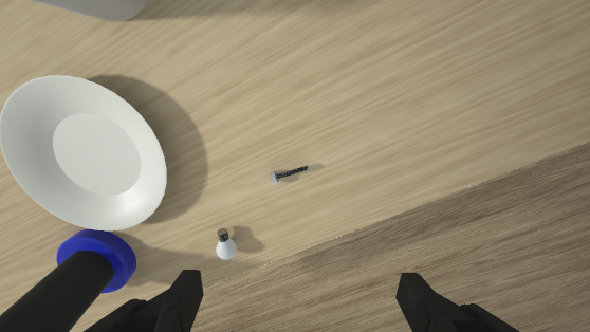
How far away from the viewer does the plate at [83, 152] sit, in mm? Don't use digits. -> Two hundred sixty millimetres.
Pixel [95, 277] and pixel [100, 24]: which one is nearer to the camera? -> Pixel [100, 24].
Now find how far the bulb at [225, 245] is from the plate at [83, 152]. Use mm. Don't use digits. -> One hundred eighty-eight millimetres.
What's the depth of the bulb at [225, 245] in this frame, in mm? Don't use digits. -> Two hundred eighty-eight millimetres.
What's the distance from my viewpoint to the bolt at [286, 173], in mm? Don't use digits. -> Two hundred sixty-eight millimetres.
Give me the depth of pixel [585, 238]. Use mm. Don't use digits. -> One thousand two hundred twenty-five millimetres.
When you look at this picture and think about how far things are from the camera, which would you say is nearer, pixel [256, 150] or pixel [485, 210]? -> Pixel [256, 150].
Along the viewing direction, how far away is pixel [6, 216], in mm? Don't use digits. -> Two hundred ninety-one millimetres.
